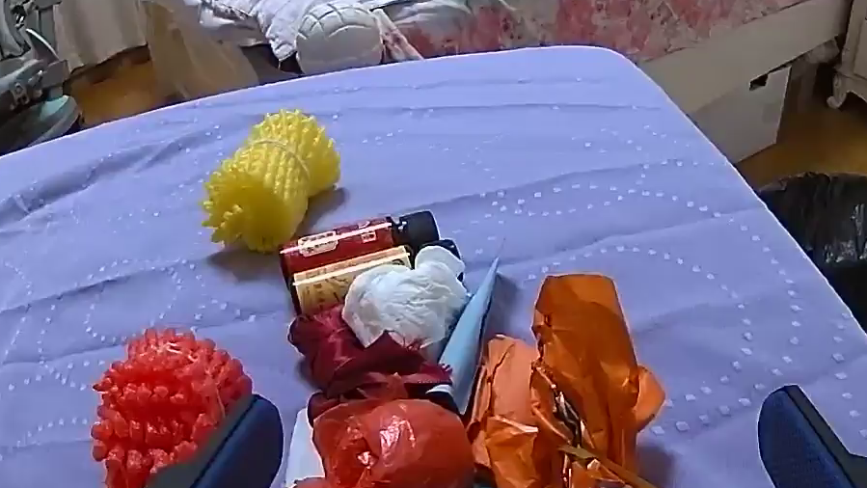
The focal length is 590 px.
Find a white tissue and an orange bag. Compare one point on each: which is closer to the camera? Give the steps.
White tissue: pixel (416, 304), depth: about 19.6 cm
Orange bag: pixel (560, 413), depth: about 15.3 cm
Depths: 15.3 < 19.6
Answer: orange bag
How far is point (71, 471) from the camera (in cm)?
17.1
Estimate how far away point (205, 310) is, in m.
0.242
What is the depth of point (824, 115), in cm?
167.0
